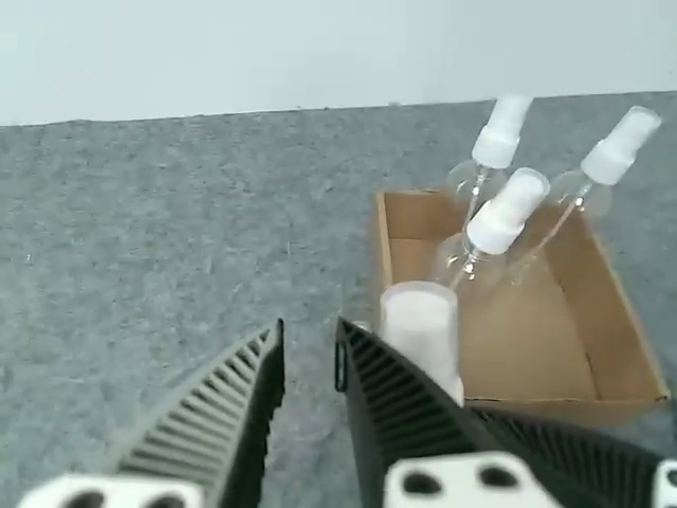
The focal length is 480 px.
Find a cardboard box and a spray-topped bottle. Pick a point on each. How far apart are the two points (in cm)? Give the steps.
Cardboard box: pixel (561, 349), depth ~ 33.8 cm
Spray-topped bottle: pixel (582, 189), depth ~ 30.3 cm
Offset in the image plane ~ 10.8 cm
Depth offset = 33.8 - 30.3 = 3.5 cm
Straight-line distance = sqrt(offset in the image plane**2 + depth offset**2) = sqrt(10.8**2 + 3.5**2) = 11.4 cm
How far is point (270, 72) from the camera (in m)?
0.456
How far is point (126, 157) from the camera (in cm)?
42.7
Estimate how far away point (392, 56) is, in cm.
47.3
